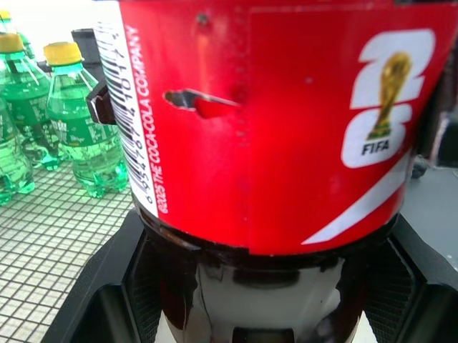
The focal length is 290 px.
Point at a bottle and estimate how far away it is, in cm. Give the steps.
Position in the image: (91, 144)
Edges: (49, 44), (111, 189)
Span in the image = √((111 - 49)² + (189 - 44)²) = 158 px
Physical span ≈ 15.3 cm
Distance from the camera = focal length × physical span / span in the image = 290 × 15.3 / 158 = 28.1 cm
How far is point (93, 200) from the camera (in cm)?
32.1
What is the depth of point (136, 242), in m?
0.067
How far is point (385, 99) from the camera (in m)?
0.045
